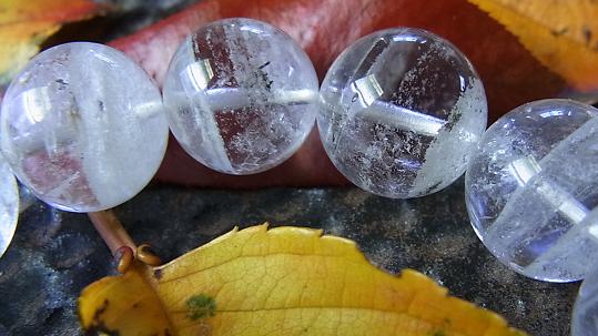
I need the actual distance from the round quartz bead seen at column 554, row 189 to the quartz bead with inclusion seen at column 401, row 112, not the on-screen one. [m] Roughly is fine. 0.01 meters
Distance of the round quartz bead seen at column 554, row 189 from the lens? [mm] 72 millimeters
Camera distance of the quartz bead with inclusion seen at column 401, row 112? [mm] 73 millimeters
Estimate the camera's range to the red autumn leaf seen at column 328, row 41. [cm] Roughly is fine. 8 centimeters
